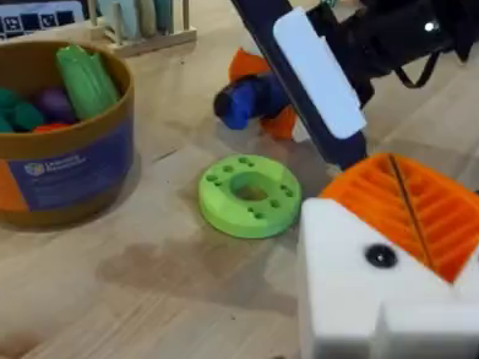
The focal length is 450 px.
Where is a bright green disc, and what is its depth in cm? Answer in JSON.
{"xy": [250, 186], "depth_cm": 40.7}
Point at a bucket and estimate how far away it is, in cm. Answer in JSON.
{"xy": [43, 177], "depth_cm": 30.3}
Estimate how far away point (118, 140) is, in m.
0.332
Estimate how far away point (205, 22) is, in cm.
69.9
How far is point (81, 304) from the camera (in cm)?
29.8
